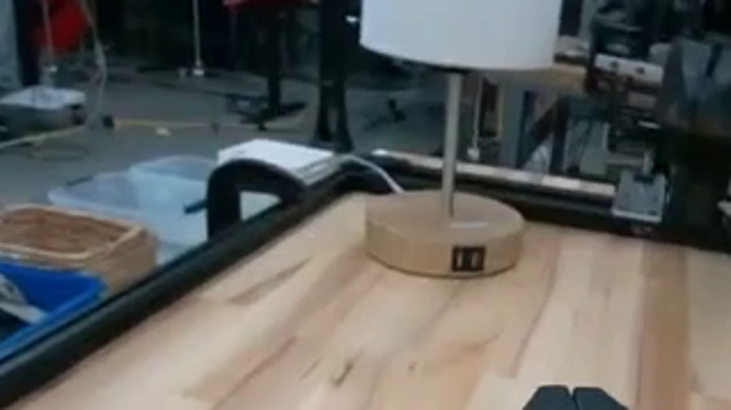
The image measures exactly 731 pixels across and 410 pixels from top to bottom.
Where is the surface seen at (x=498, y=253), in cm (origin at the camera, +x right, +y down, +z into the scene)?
(11.8, 4.2, 64.7)

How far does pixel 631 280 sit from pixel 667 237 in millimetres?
138

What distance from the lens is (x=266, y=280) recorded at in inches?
25.13

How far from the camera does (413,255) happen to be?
64.2 centimetres

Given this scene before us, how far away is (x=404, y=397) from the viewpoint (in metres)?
0.462

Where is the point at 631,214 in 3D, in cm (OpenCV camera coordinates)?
(29.1, 0.8, 78.4)

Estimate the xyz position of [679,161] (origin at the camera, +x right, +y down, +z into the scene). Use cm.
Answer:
(33.2, -4.8, 75.4)

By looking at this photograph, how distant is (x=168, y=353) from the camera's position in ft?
1.698

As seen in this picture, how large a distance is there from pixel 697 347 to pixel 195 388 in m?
0.363

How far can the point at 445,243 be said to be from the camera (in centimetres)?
62.8

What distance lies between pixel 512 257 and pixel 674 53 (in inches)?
8.91

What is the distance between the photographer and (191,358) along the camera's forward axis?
51.1cm

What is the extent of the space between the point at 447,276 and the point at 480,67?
177 mm

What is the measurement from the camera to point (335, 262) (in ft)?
2.242

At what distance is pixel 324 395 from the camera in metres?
0.466

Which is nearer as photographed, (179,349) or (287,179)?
(179,349)

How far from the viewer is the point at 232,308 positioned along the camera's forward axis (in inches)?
23.11

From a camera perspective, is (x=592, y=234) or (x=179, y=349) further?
(x=592, y=234)

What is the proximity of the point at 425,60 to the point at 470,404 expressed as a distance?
28.0 cm

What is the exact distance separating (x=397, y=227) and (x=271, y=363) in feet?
0.644

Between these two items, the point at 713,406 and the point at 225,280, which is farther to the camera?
the point at 225,280
